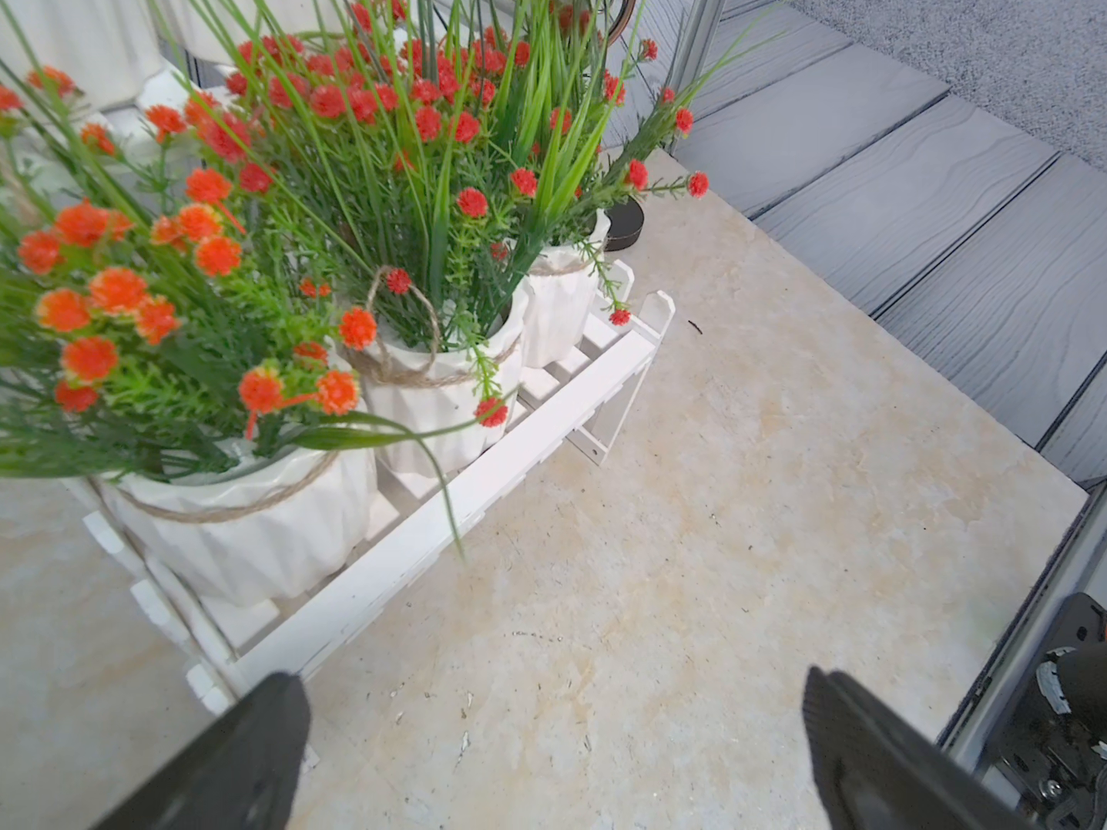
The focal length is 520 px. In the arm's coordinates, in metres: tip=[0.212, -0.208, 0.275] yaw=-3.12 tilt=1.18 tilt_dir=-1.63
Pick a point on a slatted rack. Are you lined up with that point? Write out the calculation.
Slatted rack: at (506, 465)
Where the gripper would land if it went straight down: (450, 804)
Error right in the picture ≈ 0.008 m
Error up in the picture ≈ 0.121 m
Picture right, in the arm's axes = (cos(yaw), sin(yaw)) = (cos(-3.12), sin(-3.12)) = (-1.000, -0.022)
Picture up, in the arm's axes = (-sin(yaw), cos(yaw)) = (0.022, -1.000)
Move = error right · picture right + error up · picture up = 0.008 · (-1.000, -0.022) + 0.121 · (0.022, -1.000) = (-0.005, -0.121) m
Goal = tip + move = (0.212, -0.208) + (-0.005, -0.121) = (0.207, -0.329) m
Distance to move = √((-0.005)² + (-0.121)²) = 0.121 m
Lined up (within 0.02 m)? 0.121 ≥ 0.02, so no
